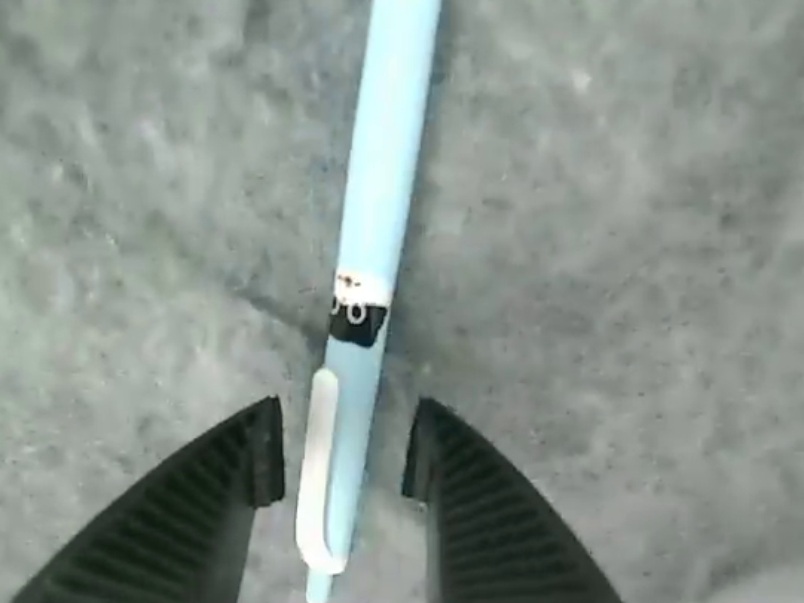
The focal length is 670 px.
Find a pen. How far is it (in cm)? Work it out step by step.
Location: (379, 183)
Edges: (335, 275), (396, 285)
Span in pixels = √((396 − 335)² + (285 − 275)²) = 62 px
Real span ≈ 1.1 cm
Distance = focal length × real span ÷ span in pixels = 670 × 1.1 ÷ 62 = 11.9 cm
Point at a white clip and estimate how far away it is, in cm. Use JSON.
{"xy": [321, 473], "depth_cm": 13.1}
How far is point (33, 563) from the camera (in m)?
0.15
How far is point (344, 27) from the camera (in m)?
0.11
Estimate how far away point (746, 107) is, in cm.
11.4
